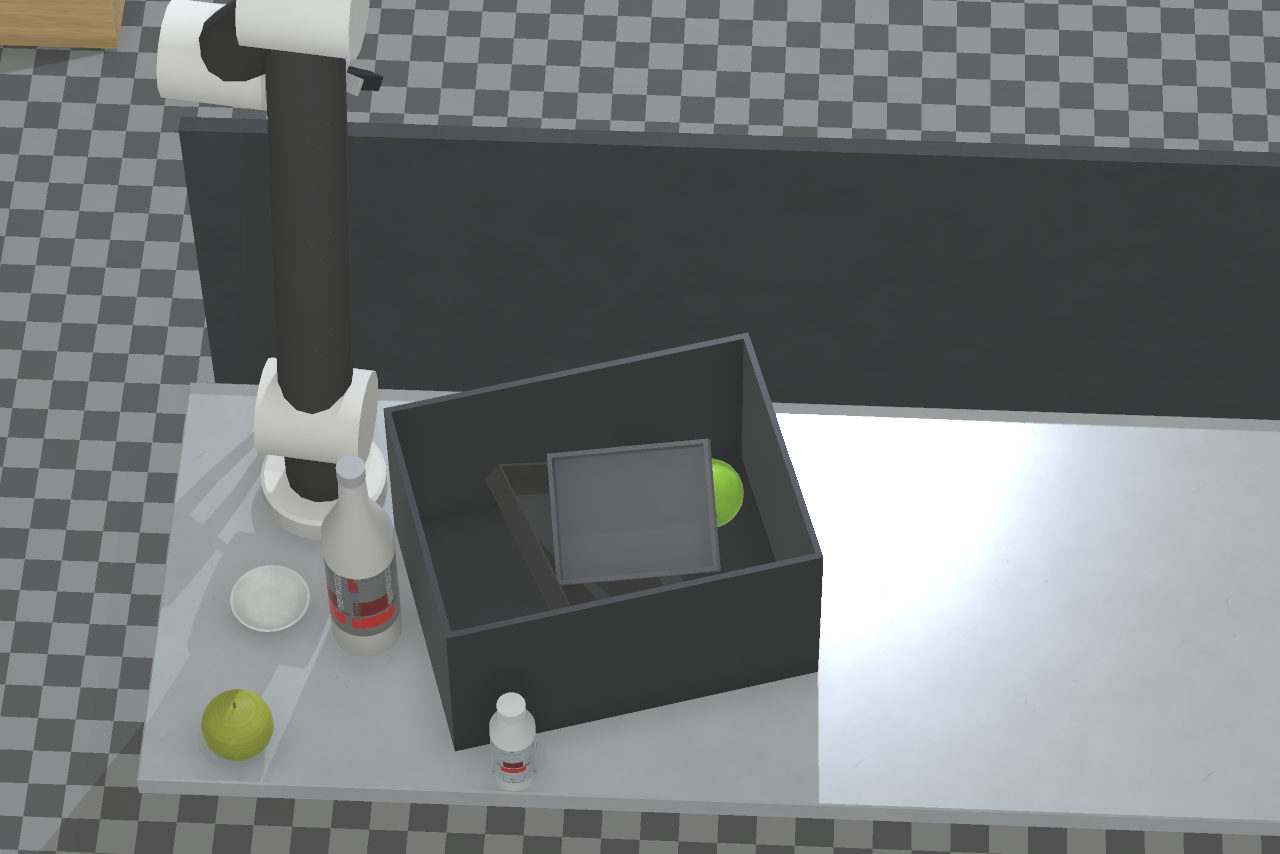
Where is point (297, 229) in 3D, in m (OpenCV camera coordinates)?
(-0.352, -0.203, 4.511)

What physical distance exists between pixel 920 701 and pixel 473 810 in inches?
36.77

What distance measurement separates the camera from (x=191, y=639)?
4742 mm

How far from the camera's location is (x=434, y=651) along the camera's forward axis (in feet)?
15.254

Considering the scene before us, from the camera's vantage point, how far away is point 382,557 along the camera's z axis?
180.82 inches

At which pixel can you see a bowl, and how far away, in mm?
(270, 598), 4768 mm

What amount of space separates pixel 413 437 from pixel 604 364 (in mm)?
219

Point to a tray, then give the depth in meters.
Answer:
(633, 512), 4.593 meters

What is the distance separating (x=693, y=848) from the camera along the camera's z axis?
5.419 meters

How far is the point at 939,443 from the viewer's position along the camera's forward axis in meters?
4.887

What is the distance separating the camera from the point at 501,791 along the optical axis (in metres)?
4.628

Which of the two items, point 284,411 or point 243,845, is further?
point 243,845

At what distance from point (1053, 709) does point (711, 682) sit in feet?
1.202

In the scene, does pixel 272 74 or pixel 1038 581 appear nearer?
pixel 272 74

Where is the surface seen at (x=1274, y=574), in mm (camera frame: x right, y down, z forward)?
(691, 161, 4782)

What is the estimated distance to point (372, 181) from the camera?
4.913 m

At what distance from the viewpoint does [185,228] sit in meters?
5.993

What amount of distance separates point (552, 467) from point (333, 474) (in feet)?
0.966

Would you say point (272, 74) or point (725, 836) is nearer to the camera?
point (272, 74)
